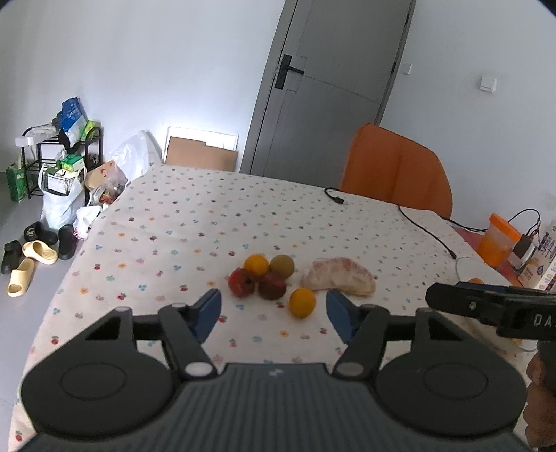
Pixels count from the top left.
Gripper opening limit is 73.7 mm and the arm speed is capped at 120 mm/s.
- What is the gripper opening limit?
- The gripper opening limit is 73.7 mm.
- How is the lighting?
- The room is brightly and fairly evenly lit.
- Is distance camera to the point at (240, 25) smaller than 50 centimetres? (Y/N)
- N
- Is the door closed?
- Yes, it looks closed.
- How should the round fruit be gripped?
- Grip it gently around its sides so it isn't bruised or sent rolling.
